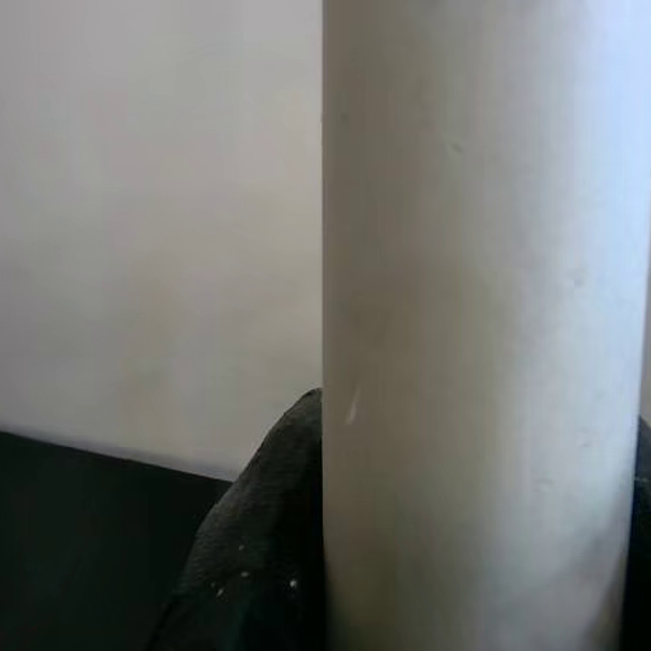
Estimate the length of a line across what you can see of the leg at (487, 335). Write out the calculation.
Actual size ≈ 3.5 cm
Opposite edges: (323, 335), (643, 335)
Size in the image = 643 - 323 = 320 px
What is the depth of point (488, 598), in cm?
5.8
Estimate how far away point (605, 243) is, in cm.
5.7
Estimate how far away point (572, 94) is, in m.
0.054
